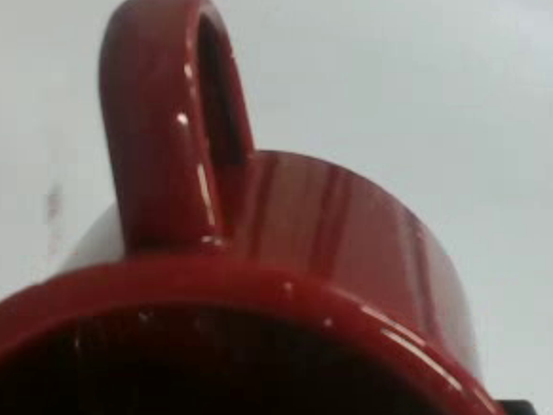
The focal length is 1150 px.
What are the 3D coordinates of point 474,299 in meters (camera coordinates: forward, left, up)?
(0.570, -0.099, -0.046)

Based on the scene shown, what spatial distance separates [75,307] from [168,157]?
0.067 ft

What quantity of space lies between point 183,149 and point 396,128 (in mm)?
497

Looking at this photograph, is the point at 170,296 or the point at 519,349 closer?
the point at 170,296

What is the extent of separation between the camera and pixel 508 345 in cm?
56.0

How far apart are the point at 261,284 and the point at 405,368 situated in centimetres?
1.8

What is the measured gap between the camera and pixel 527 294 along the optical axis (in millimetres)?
580

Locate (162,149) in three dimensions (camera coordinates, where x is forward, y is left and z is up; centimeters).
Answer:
(13.2, 1.3, 0.7)

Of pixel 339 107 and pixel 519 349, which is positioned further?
pixel 339 107

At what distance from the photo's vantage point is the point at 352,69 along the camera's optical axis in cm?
63.8

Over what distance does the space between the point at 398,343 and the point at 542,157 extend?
0.53 metres

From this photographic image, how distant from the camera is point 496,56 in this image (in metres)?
0.67

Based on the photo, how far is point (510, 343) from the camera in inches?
22.09

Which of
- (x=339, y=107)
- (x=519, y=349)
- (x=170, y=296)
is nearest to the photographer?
(x=170, y=296)

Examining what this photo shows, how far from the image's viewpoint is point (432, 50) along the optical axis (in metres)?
0.66

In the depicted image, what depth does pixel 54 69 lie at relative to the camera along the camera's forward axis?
0.59 m

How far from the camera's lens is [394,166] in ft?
1.99

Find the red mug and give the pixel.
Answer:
[253, 368]
